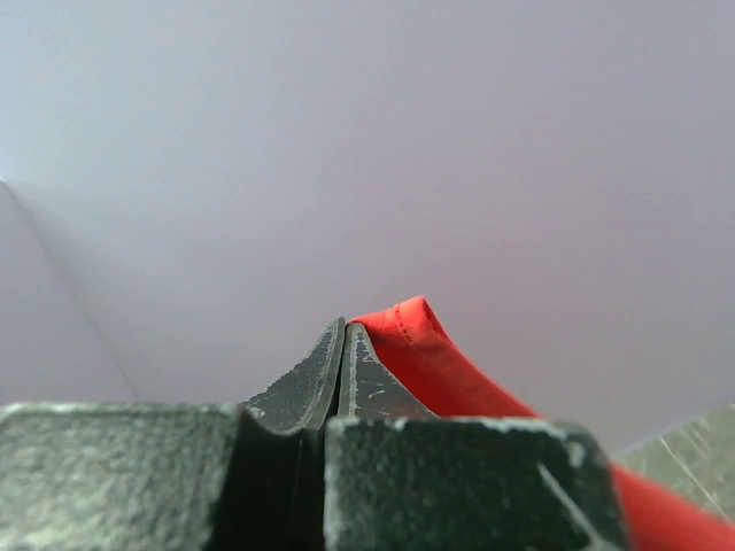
Find the depth of pixel (161, 175). Tell me briefly.
=> Estimated at 619 mm.
How far does the camera sit from pixel (530, 352)? Tell me briefly.
=> 803 mm or so.
Tell me the distance between pixel (411, 140) and pixel (530, 352). Tell me briefly.
=> Roughly 428 mm in a straight line.
